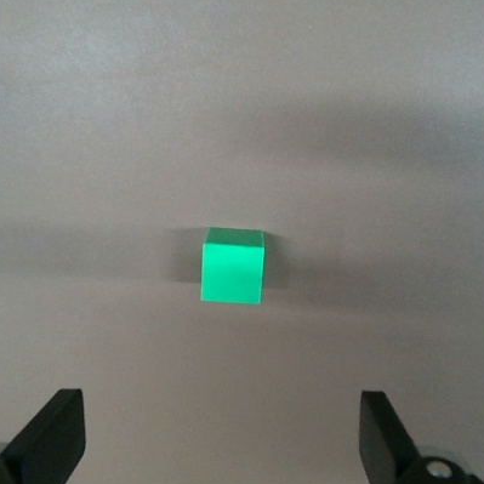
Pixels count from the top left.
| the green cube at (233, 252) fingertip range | 112 mm |
